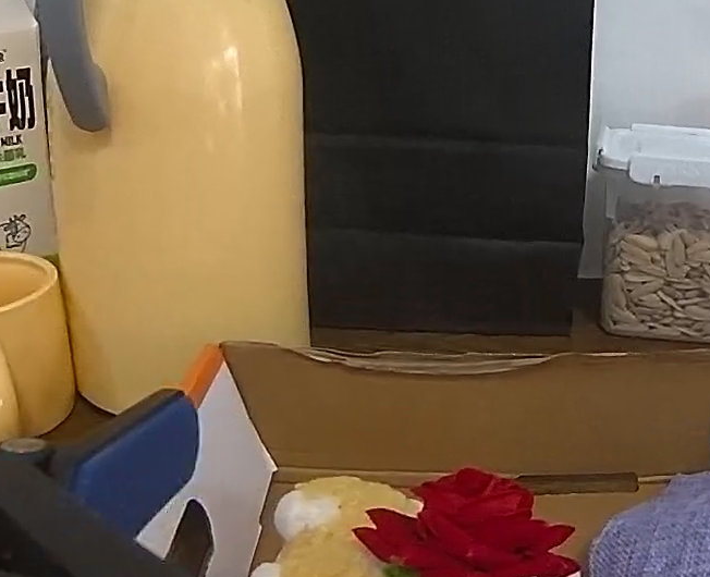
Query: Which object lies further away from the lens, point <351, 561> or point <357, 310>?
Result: point <357, 310>
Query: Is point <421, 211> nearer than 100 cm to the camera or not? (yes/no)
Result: yes
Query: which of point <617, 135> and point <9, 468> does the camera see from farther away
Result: point <617, 135>
